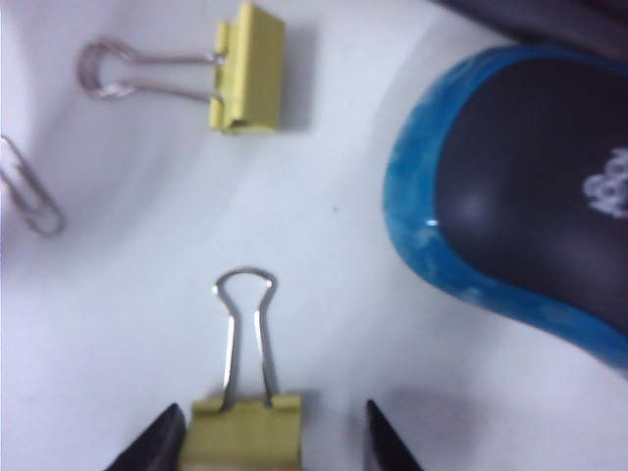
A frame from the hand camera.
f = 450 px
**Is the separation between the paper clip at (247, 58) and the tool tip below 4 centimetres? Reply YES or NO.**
NO

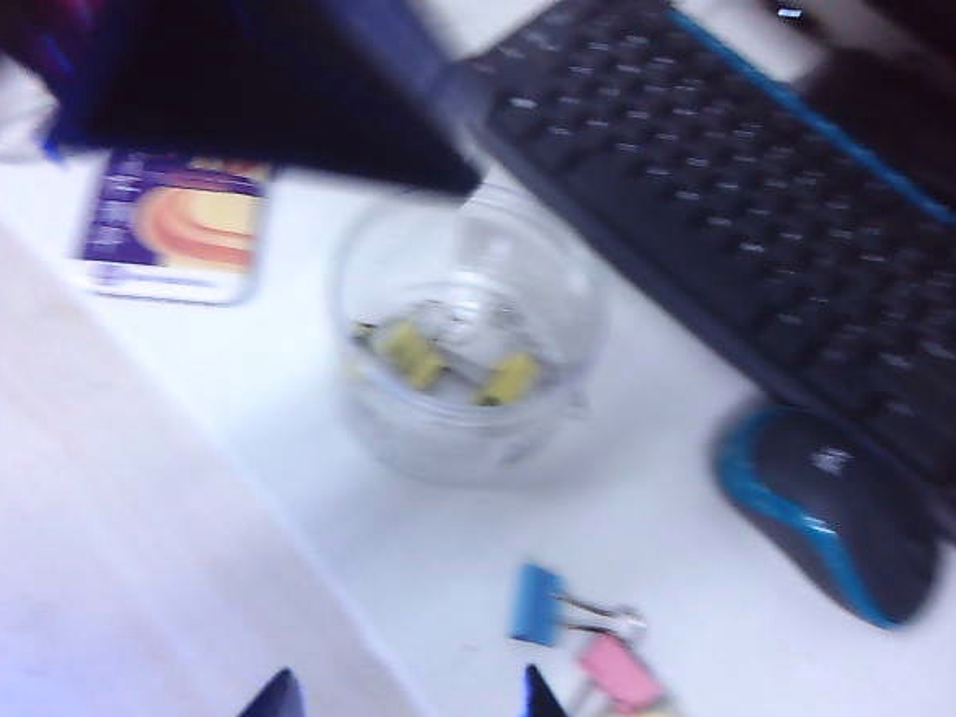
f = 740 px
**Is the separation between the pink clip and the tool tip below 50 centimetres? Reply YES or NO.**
YES

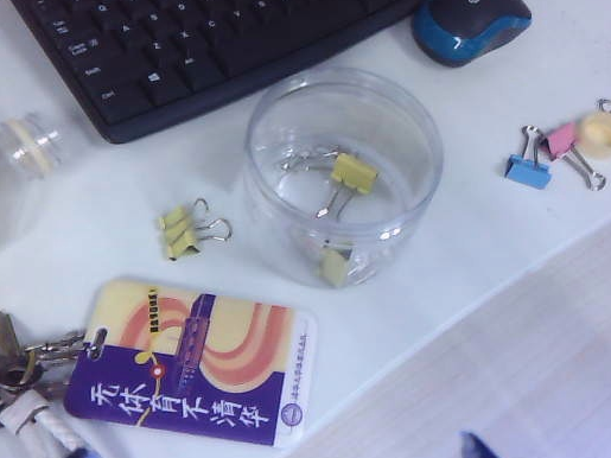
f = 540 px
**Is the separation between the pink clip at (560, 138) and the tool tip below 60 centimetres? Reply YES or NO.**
YES

